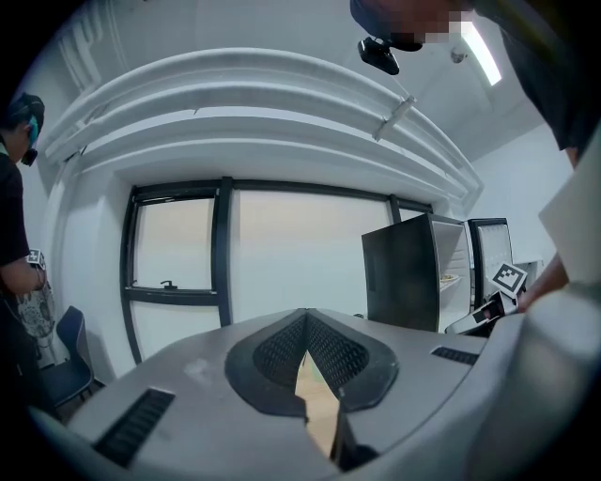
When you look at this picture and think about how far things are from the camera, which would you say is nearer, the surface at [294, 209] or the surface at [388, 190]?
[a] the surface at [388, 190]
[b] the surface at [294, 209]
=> [b] the surface at [294, 209]
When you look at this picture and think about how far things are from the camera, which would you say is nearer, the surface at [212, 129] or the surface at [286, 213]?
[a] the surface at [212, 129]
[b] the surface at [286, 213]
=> [a] the surface at [212, 129]
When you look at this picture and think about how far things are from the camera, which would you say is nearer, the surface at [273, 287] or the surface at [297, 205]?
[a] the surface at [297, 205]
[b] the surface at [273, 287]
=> [b] the surface at [273, 287]
